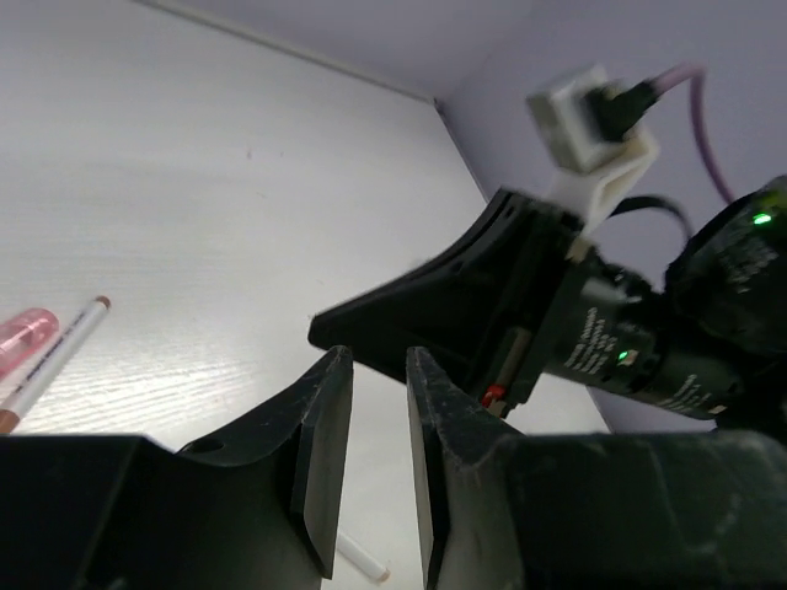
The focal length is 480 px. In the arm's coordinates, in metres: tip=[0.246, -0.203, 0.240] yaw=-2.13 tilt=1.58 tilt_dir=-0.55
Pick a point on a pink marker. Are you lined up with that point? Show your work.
Pink marker: at (26, 332)
Going straight down, the gripper lands at: (148, 521)
Offset right in the picture ≈ -0.104 m
Offset up in the picture ≈ 0.087 m
Picture right, in the arm's axes = (cos(yaw), sin(yaw)) = (cos(-2.13), sin(-2.13)) = (-0.531, -0.848)
Picture up, in the arm's axes = (-sin(yaw), cos(yaw)) = (0.848, -0.531)
Move = offset right × picture right + offset up × picture up = -0.104 × (-0.531, -0.848) + 0.087 × (0.848, -0.531) = (0.129, 0.042) m
Goal = tip + move = (0.246, -0.203) + (0.129, 0.042) = (0.375, -0.161) m
Length of the move = √(0.129² + 0.042²) = 0.136 m
Lined up (within 0.02 m)? 0.136 ≥ 0.02, so no
